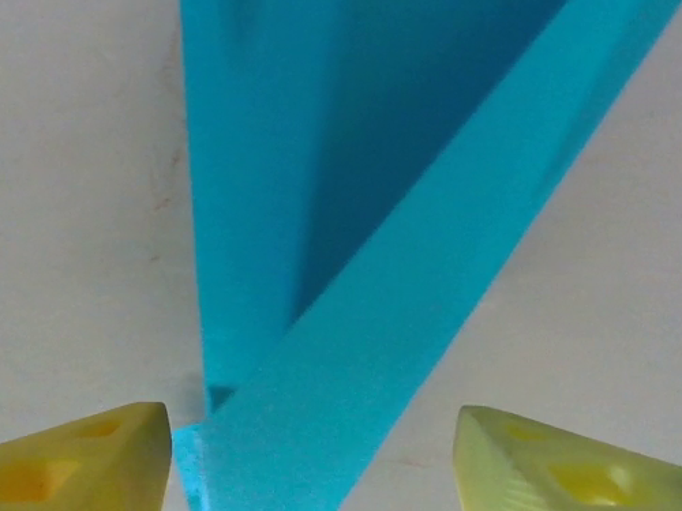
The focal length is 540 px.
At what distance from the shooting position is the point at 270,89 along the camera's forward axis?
0.099m

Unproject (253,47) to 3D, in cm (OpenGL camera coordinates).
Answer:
(-1.6, 3.8, -9.6)

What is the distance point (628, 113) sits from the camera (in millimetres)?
104

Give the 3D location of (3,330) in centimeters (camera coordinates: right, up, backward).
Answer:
(-7.6, -1.7, -11.7)

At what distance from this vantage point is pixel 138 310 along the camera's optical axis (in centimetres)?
11.6

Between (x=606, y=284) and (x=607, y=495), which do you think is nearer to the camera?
(x=607, y=495)

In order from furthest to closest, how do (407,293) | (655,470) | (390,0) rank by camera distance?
(407,293)
(390,0)
(655,470)

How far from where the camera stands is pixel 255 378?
0.122m

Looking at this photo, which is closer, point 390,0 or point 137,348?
point 390,0

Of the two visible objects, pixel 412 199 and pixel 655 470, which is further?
pixel 412 199

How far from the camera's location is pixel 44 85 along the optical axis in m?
0.096

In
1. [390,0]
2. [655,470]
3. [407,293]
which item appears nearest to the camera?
[655,470]

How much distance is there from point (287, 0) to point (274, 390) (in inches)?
3.23

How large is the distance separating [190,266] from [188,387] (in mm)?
32

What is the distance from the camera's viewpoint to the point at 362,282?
11.5 cm

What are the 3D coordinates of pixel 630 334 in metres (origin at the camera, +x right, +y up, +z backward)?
(0.065, -0.018, -0.125)

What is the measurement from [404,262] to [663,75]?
0.059m

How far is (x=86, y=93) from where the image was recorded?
9.7 centimetres

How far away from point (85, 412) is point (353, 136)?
0.092 meters

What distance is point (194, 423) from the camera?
12.9cm

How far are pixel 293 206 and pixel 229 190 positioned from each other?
1.3 centimetres

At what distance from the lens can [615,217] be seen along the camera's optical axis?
0.113m
